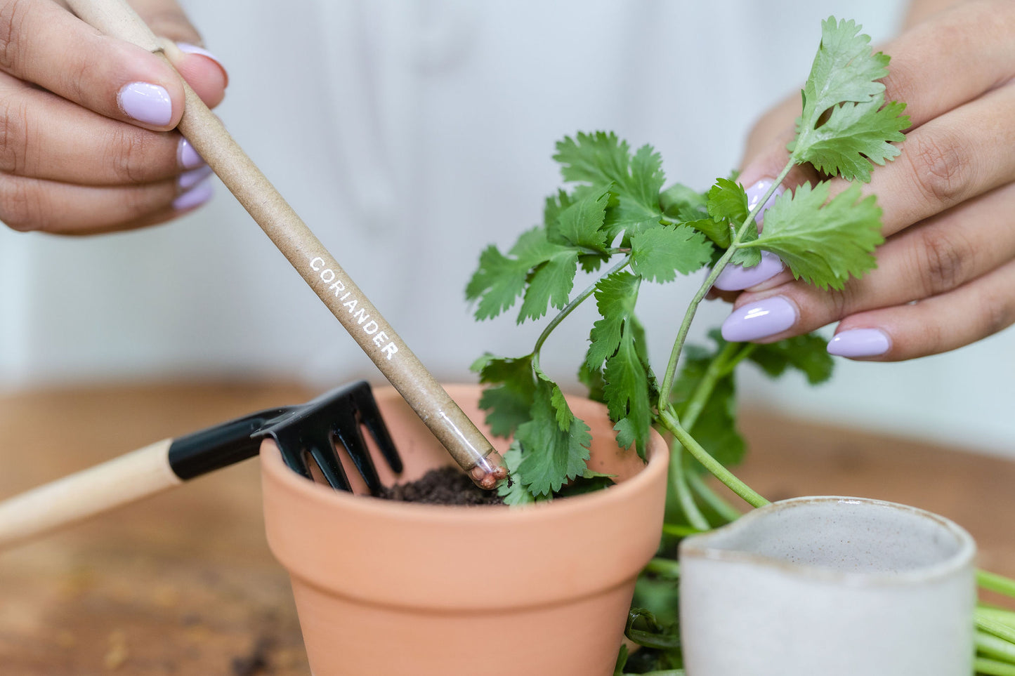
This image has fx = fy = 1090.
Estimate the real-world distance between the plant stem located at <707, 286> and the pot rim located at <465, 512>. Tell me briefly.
Estimated: 74 mm.

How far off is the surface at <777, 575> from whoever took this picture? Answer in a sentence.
I'd estimate 187 mm.

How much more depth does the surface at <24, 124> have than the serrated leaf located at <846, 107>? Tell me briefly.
Approximately 45 mm.

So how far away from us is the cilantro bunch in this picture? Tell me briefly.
229 mm from the camera.

